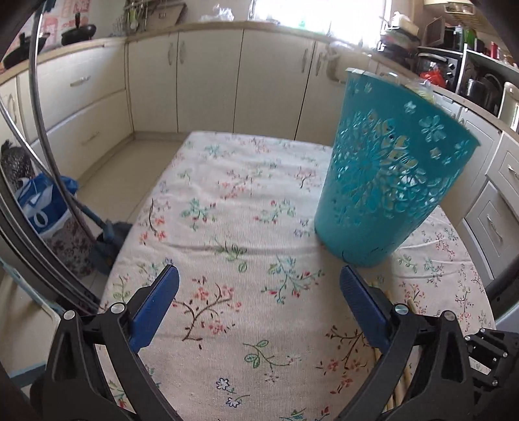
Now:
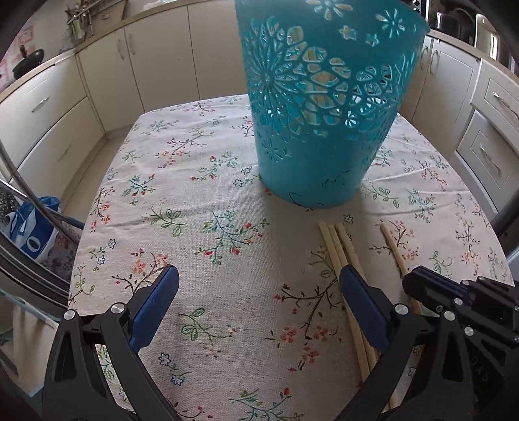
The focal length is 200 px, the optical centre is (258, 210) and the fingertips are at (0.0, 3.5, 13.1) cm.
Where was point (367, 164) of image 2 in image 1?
[405, 239]
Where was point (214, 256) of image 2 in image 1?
[279, 296]
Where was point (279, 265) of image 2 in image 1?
[330, 310]
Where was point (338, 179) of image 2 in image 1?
[384, 248]
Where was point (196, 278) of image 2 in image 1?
[261, 313]
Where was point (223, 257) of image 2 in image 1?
[286, 298]
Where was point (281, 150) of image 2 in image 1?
[352, 218]
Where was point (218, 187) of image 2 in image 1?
[280, 233]
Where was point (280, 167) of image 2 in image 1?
[344, 230]
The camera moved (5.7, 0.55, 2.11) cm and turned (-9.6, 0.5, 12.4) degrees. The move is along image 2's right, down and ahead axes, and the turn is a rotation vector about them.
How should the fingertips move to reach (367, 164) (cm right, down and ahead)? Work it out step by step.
Same point in image 1: (405, 239)
Lens distortion: too large to triangulate
Estimated depth: about 13.2 cm
Right of the camera: about 8.3 cm
Down from the camera: about -3.5 cm
From the fingertips = (right, down, depth) - fingertips = (8.3, -3.5, 13.2) - (0.0, 3.5, 13.1) = (8.3, -7.0, 0.1) cm
Between the fingers? no
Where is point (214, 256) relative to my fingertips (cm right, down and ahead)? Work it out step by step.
Same point in image 1: (279, 296)
Lens distortion: small
With the camera's turn undone = (279, 296) rotated by (9.6, -0.5, -12.4) degrees = (290, 253)
Shift in x = 290 - 214 = 76 px
Pixels from centre = 290 - 258 = 32 px
Depth = (focal length * move right - pixels from centre * move ahead) / shift = (200 * 5.7 - 32 * 2.11) / 76 = (1140 - 67.52) / 76 = 1072.48 / 76 = 14.1 cm
Right of the camera = (x - centre x) * depth / focal length = (214 - 258) * 14.1 / 200 = -3.1 cm
Down from the camera = (y - centre y) * depth / focal length = (256 - 210) * 14.1 / 200 = 3.2 cm
From the fingertips = (right, down, depth) - fingertips = (-3.1, 3.2, 14.1) - (0.0, 3.5, 13.1) = (-3.1, -0.3, 1.0) cm
Between the fingers? maybe
